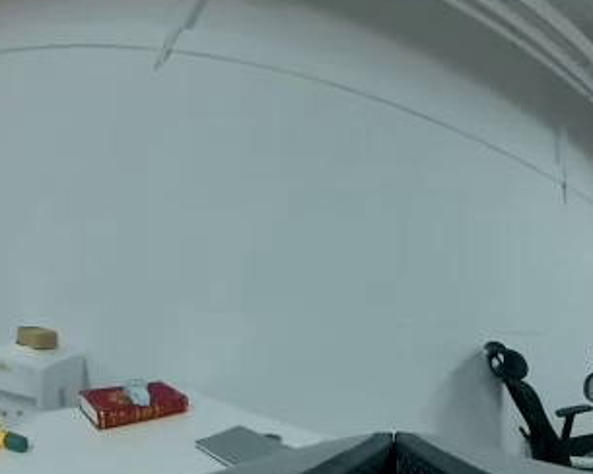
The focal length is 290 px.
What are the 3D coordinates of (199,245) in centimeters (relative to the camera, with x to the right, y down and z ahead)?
(-38.7, 2.9, 122.0)

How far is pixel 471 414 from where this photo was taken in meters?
1.18

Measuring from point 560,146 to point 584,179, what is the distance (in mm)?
369

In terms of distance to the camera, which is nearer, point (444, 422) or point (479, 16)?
point (444, 422)

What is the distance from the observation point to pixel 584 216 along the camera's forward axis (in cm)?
155.1

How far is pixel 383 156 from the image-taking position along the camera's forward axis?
1.39 metres

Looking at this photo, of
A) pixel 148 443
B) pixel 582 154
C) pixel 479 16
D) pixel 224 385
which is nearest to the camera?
pixel 148 443

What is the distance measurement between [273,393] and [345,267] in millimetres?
612

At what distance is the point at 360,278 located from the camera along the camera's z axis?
4.131 feet

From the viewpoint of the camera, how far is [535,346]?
4.246ft

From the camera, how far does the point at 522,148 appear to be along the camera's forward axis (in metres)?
1.56

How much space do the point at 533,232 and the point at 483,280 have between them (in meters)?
0.57

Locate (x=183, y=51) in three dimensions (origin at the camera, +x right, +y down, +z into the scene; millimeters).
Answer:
(-577, -880, 1378)

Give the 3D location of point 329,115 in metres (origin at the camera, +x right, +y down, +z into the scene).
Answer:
(0.135, -0.583, 1.399)

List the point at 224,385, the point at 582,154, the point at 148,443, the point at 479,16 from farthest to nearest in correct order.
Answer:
the point at 582,154
the point at 479,16
the point at 224,385
the point at 148,443

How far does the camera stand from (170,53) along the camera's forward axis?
53.86 inches

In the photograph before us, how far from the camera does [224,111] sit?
1340 mm

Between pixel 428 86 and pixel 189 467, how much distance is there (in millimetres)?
1952

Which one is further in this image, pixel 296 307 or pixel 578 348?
pixel 578 348

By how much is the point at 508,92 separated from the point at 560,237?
3.689 feet

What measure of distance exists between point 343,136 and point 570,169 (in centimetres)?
184.2

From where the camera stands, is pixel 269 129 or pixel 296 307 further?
pixel 269 129

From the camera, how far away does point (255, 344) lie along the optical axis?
1164 millimetres
